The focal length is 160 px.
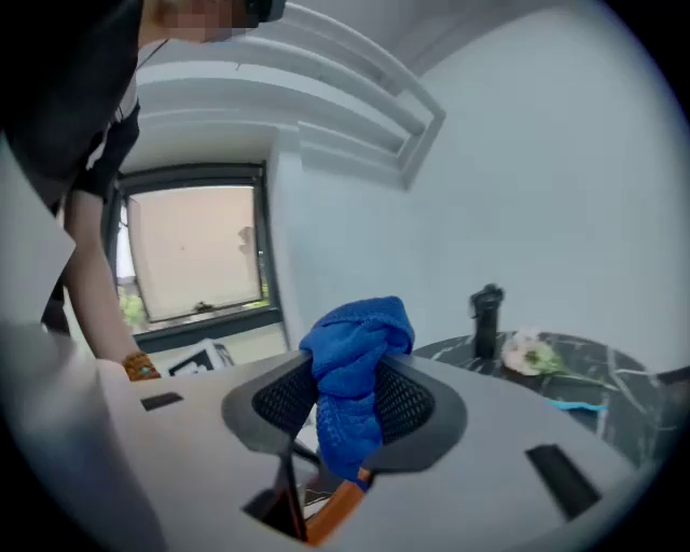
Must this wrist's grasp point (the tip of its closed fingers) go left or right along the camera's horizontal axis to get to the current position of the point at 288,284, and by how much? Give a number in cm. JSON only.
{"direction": "left", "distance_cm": 23.8}

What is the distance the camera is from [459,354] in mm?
436

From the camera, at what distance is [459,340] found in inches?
20.37

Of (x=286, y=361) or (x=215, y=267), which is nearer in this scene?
(x=286, y=361)

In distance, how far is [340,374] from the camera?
8.0 cm

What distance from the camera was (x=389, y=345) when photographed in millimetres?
92

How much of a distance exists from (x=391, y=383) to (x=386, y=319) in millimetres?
35

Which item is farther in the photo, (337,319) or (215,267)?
(215,267)

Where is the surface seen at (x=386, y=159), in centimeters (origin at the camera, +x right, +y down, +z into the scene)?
(34.1, -94.2, 116.1)

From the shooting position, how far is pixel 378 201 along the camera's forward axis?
1031 mm

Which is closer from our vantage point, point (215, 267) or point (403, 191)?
point (215, 267)

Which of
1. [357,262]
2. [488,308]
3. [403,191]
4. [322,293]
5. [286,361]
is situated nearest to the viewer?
[286,361]

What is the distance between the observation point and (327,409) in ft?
0.26

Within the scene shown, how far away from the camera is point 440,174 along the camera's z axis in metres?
0.97

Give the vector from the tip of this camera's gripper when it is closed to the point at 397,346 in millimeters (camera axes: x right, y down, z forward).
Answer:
(39, -8, -14)

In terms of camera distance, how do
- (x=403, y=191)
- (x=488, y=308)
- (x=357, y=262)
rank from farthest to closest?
(x=403, y=191) → (x=357, y=262) → (x=488, y=308)

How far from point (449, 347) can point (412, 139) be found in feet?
4.94

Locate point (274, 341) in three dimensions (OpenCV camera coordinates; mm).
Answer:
(-408, 393, 856)

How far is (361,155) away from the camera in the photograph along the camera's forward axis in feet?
3.29

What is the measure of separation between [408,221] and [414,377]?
1295 mm

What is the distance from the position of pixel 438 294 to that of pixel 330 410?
127.2 centimetres

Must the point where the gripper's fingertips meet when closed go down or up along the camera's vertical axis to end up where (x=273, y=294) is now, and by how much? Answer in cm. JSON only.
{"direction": "down", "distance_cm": 6.2}

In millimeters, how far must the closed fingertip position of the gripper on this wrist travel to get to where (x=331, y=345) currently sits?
27

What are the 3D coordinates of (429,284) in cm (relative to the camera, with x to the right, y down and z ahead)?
(65.8, 8.6, 118.2)

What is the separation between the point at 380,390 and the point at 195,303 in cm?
120.6

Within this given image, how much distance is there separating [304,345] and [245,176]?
42.39 inches

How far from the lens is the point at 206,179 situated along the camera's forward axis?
66.8cm
